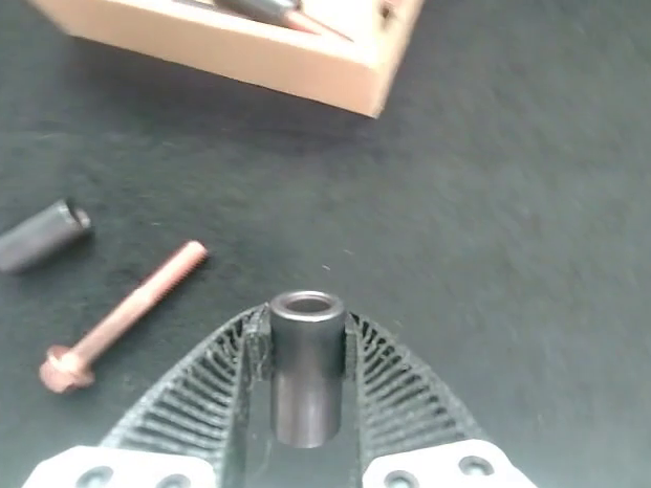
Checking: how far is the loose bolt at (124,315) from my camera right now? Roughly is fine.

about 8 inches

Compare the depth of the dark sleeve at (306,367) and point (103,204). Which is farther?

point (103,204)

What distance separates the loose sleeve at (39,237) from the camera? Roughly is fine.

about 8 inches

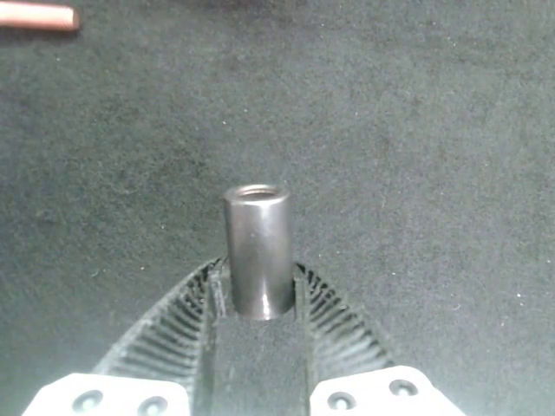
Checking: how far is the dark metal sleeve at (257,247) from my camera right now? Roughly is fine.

about 4 inches

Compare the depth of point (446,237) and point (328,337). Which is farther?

point (446,237)

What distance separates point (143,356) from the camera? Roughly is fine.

about 3 inches

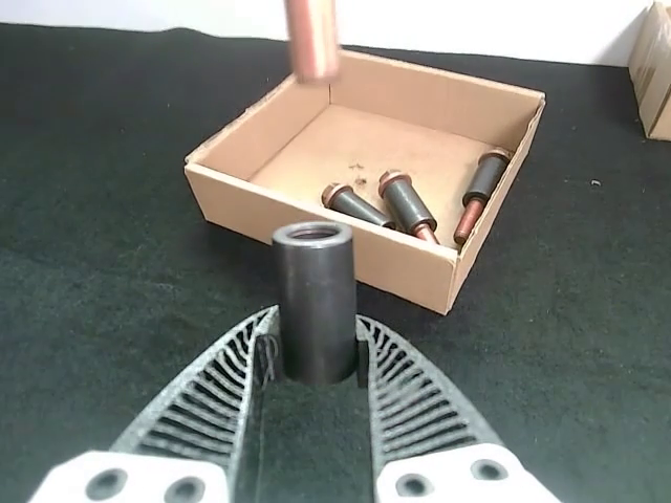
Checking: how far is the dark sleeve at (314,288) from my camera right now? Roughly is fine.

about 4 inches

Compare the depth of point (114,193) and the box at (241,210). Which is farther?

point (114,193)

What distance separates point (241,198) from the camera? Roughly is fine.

about 10 inches

